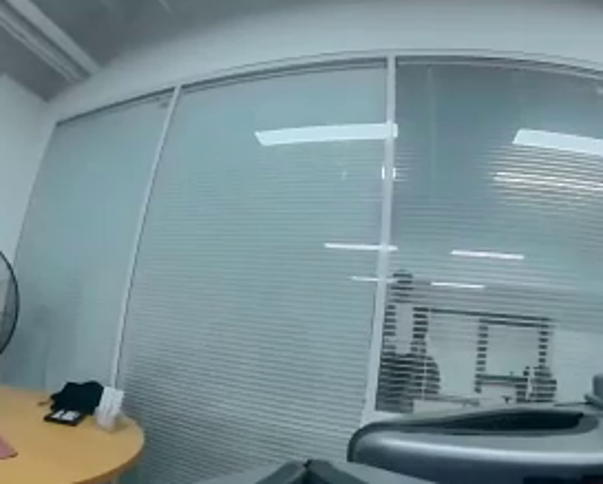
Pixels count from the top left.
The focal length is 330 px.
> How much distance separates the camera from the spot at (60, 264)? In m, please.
1.593 m
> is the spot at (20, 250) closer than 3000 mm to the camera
yes
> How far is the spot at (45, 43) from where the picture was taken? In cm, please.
174.0 cm
